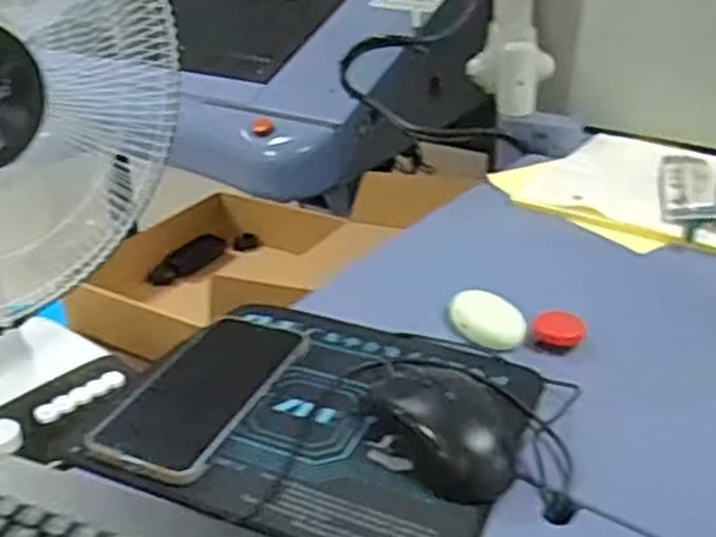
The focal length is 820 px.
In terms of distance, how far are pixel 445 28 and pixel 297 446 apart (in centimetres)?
138.8

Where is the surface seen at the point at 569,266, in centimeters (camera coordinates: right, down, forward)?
(17.9, -0.2, 70.4)

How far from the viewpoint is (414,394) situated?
488 millimetres

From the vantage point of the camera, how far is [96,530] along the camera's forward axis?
1.282 ft

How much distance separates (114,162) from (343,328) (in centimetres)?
39.6

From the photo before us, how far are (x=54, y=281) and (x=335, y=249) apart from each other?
1.523 feet

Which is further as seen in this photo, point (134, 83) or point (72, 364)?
point (72, 364)

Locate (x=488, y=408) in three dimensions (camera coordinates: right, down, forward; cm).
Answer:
(7.5, 8.0, 47.5)

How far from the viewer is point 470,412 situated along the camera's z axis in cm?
47.1

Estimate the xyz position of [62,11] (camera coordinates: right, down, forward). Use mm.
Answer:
(-288, -250, 786)

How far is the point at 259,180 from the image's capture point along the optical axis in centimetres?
166.2

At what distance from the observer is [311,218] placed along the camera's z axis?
137.5 cm

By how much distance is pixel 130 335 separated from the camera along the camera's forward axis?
3.603 ft

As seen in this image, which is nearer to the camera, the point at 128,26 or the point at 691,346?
the point at 691,346

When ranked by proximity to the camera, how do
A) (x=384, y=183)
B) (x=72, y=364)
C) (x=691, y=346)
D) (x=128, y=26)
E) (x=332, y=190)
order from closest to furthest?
(x=691, y=346), (x=128, y=26), (x=72, y=364), (x=384, y=183), (x=332, y=190)

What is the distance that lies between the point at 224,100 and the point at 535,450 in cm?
133.9

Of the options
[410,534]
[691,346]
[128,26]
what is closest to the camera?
[410,534]

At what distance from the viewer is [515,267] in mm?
709

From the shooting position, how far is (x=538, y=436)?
48.8cm

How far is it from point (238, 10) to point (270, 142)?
2.943ft

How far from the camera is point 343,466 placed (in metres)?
0.473

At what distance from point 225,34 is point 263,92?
865 mm

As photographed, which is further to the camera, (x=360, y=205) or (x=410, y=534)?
(x=360, y=205)
